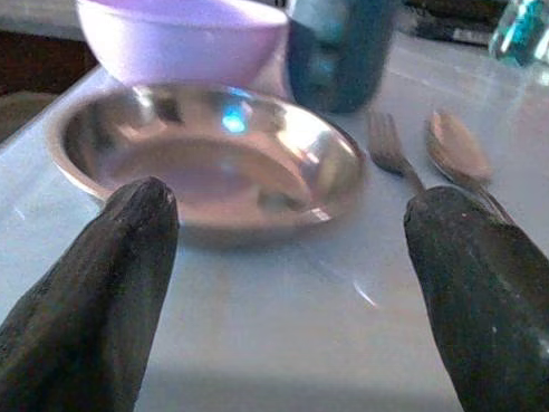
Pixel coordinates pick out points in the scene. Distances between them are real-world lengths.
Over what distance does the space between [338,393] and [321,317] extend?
0.030m

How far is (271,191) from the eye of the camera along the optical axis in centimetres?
22.7

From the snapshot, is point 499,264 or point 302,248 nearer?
point 499,264

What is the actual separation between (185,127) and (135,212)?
0.177 meters

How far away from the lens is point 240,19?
0.345 m

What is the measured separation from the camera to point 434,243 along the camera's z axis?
3.41 inches

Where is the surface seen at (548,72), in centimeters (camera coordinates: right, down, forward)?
(37.8, -18.5, 62.6)

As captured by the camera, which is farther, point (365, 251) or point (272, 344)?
point (365, 251)

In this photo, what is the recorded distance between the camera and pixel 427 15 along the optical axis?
2.259 ft

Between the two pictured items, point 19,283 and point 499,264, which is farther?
point 19,283

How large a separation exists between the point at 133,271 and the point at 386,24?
0.271 m

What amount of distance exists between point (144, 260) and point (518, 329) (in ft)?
0.189

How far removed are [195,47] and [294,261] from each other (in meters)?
0.137

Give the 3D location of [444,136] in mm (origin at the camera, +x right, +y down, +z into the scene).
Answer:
(111, -45, 296)

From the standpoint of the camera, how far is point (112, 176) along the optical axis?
20.9 cm

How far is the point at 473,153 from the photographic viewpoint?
28.7 centimetres

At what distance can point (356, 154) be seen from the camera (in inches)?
8.82

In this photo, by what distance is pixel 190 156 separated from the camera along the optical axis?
24.1 centimetres

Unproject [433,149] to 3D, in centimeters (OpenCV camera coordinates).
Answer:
(10.3, -3.7, 29.4)

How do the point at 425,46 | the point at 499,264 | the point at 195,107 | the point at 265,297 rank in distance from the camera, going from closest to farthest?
the point at 499,264, the point at 265,297, the point at 195,107, the point at 425,46

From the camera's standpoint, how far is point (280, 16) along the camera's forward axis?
0.319 m

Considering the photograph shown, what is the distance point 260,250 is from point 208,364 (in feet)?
0.194

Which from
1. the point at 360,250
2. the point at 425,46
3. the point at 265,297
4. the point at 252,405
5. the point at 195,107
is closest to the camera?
the point at 252,405
